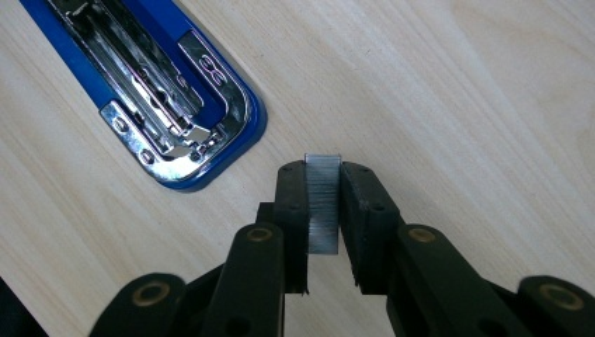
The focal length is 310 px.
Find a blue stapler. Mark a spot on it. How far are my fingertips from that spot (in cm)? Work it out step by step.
Where the fingertips would meet: at (321, 186), depth ≈ 11.2 cm
Blue stapler: at (183, 113), depth ≈ 12.3 cm
Forward = object depth - fingertip depth = 12.3 - 11.2 = 1.1 cm
Right of the fingertips ≈ -5.5 cm
Down from the fingertips ≈ -2.9 cm
Straight-line distance = √(forward² + right² + down²) = √(1.1² + (-5.5)² + (-2.9)²) = 6.3 cm
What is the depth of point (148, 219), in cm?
14.2
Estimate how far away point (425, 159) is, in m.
0.14
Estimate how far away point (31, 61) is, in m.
0.14
